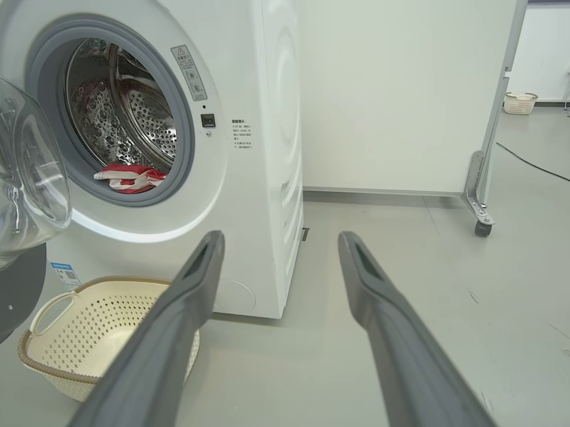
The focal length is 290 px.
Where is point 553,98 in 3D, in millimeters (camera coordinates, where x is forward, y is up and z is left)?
(2602, 993, -2319)

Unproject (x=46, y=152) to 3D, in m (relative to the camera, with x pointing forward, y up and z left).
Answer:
(0.411, 0.092, 0.352)

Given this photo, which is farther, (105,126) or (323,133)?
(323,133)

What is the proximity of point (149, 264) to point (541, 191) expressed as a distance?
1.53 m

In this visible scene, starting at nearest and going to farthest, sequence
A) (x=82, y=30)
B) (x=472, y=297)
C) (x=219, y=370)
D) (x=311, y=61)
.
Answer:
(x=82, y=30)
(x=219, y=370)
(x=472, y=297)
(x=311, y=61)

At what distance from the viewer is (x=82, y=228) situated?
61.2 cm

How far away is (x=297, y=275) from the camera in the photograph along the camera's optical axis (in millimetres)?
835

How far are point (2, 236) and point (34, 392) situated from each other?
1.426ft

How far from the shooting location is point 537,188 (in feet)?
4.17

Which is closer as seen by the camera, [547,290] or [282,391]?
[282,391]

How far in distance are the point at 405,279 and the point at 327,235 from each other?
303 mm

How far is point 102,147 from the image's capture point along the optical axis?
2.069 feet

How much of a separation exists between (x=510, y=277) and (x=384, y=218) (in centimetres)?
42.6

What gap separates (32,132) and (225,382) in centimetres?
53.6

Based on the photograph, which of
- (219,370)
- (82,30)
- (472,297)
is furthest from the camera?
(472,297)

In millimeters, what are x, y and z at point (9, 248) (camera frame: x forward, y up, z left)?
(337, -44, 348)

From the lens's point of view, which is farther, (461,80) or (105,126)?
(461,80)

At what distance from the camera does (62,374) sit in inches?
15.99

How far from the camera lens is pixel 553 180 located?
1.34m

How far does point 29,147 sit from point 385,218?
1031 mm

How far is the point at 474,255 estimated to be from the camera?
2.909ft

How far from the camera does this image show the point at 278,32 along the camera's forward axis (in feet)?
1.68

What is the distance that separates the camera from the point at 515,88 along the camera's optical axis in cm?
259.7
